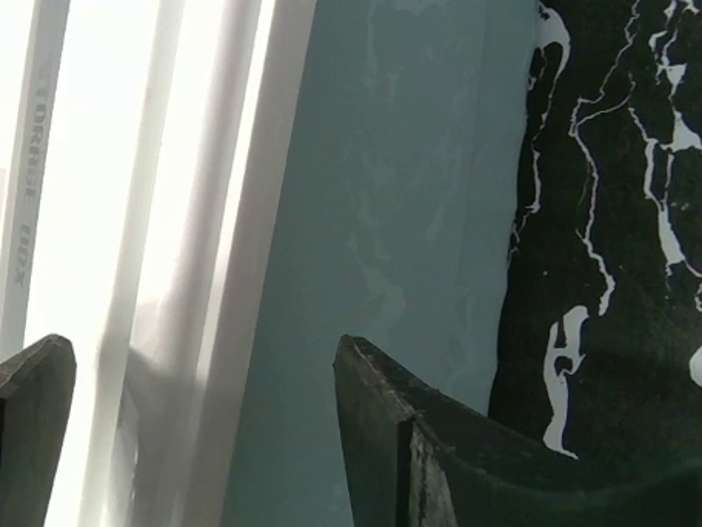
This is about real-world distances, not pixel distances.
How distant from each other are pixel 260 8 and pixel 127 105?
0.039 m

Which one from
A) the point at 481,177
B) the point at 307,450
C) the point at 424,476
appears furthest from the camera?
the point at 481,177

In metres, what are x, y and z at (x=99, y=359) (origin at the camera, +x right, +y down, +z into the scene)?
(-0.056, 0.022, 0.143)

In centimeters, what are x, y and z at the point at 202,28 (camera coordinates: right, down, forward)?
(-2.8, -4.4, 12.2)

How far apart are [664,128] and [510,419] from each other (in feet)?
0.362

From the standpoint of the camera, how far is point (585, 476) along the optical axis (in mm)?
71

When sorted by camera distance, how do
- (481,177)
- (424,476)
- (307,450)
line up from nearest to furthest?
1. (424,476)
2. (307,450)
3. (481,177)

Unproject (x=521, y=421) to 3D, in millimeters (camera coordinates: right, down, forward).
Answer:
(60, 57, 254)

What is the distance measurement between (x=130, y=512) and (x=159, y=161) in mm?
72

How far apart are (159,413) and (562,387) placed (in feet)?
0.523

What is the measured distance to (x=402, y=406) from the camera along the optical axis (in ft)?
0.330

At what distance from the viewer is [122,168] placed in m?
0.139

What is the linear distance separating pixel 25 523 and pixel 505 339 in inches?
7.49

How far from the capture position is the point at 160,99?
13.3 centimetres

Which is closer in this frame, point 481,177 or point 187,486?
point 187,486

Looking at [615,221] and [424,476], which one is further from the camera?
[615,221]

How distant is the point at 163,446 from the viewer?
0.413ft

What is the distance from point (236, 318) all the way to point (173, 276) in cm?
1.4

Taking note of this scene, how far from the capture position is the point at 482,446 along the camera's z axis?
86mm

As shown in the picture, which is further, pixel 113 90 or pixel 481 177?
pixel 481 177

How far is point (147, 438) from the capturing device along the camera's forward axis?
128 mm

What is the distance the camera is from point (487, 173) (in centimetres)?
23.4

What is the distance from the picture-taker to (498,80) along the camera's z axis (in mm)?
236
